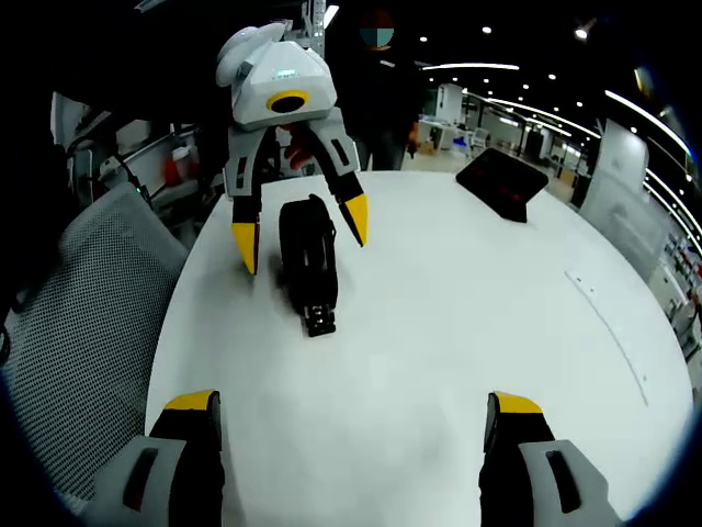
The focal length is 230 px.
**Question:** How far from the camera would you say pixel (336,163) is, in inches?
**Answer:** 6.9

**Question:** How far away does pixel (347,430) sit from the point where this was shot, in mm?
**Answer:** 129

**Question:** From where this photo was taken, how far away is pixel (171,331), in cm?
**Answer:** 17.5

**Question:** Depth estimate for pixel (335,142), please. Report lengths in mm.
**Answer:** 170

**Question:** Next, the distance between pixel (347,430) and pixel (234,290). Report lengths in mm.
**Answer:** 172

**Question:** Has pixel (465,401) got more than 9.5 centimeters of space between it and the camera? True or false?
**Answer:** True.

